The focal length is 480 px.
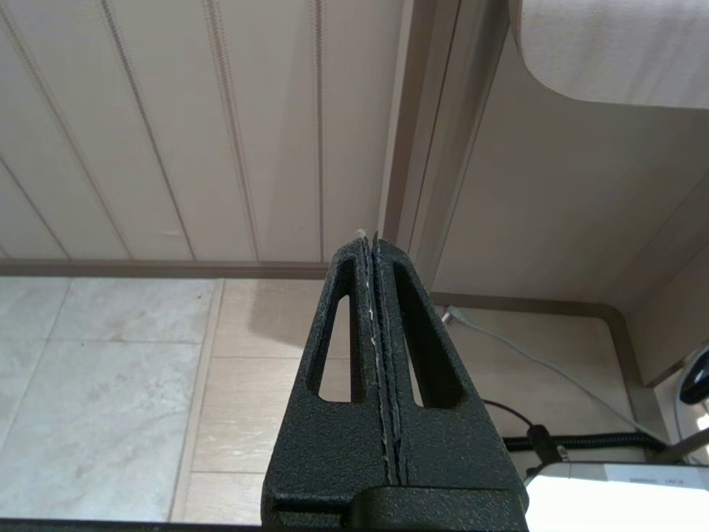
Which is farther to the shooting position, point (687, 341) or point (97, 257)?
point (97, 257)

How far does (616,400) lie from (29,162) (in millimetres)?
1030

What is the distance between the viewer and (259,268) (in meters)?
0.916

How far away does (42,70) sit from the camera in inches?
23.45

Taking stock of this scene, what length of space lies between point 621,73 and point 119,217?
0.809 m

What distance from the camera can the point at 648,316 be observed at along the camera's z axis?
852 mm

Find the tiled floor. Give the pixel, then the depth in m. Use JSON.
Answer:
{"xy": [24, 399], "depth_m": 0.769}

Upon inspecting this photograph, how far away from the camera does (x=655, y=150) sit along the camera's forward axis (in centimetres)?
63.7

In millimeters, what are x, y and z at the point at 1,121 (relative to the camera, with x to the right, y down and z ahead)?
(-511, -209, 655)

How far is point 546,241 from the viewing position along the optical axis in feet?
2.595

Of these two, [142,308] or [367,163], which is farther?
[142,308]

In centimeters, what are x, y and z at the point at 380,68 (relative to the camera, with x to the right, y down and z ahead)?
(3.0, -24.6, 60.1)

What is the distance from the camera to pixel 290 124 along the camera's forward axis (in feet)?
2.182

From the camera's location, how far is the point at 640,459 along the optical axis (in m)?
0.779

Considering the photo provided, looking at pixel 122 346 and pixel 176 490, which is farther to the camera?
pixel 122 346

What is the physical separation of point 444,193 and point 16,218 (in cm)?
73.8

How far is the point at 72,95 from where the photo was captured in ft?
2.046

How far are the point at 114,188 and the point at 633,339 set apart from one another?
93.5cm
